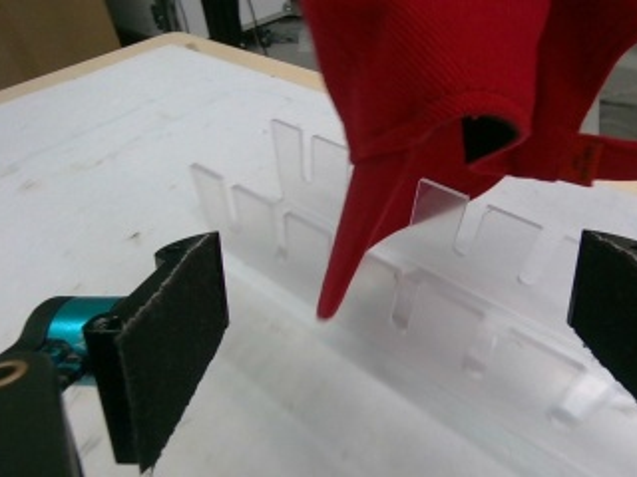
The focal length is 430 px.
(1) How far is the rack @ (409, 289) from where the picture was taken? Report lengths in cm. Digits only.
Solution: 18.6
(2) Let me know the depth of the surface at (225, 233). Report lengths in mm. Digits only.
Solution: 278
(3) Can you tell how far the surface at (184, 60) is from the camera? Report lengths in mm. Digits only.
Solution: 546
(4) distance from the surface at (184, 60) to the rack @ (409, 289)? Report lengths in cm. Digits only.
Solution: 47.9
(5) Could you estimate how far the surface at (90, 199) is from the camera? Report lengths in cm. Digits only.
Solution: 35.0
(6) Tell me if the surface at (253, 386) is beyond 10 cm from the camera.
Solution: Yep.
